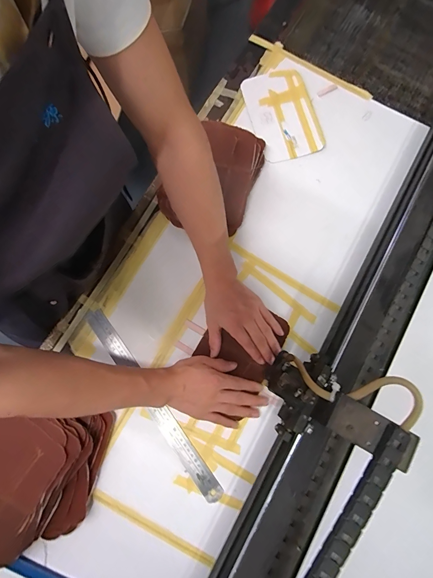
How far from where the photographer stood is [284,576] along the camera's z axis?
380 mm

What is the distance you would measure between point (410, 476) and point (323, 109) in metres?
0.755

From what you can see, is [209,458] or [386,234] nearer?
[386,234]

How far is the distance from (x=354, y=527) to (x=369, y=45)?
0.847 m

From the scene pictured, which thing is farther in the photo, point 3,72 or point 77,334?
point 77,334

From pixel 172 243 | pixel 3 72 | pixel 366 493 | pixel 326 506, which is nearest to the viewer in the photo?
pixel 3 72

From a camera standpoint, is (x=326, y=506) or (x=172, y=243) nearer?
(x=326, y=506)

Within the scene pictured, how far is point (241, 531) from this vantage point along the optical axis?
1.182 ft

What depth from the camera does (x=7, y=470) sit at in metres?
0.434

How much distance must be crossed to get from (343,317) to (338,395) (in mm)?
127

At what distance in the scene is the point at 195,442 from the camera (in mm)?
512

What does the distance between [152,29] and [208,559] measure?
2.239 ft

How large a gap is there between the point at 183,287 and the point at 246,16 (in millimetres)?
1591

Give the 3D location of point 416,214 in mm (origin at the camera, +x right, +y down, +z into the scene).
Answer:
(286, -107, 438)

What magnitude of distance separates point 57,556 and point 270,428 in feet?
1.250

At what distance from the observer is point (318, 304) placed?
0.562 meters

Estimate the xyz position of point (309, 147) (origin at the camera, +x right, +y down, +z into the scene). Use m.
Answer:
(0.186, -0.284, 0.613)

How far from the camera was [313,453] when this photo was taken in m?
0.381

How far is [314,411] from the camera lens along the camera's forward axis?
367mm

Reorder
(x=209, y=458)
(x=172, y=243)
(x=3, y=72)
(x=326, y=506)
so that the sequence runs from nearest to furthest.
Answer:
1. (x=3, y=72)
2. (x=326, y=506)
3. (x=209, y=458)
4. (x=172, y=243)

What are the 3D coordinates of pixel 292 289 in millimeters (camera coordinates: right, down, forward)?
(140, 0, 567)

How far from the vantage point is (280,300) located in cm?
56.0

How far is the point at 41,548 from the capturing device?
46.9 cm
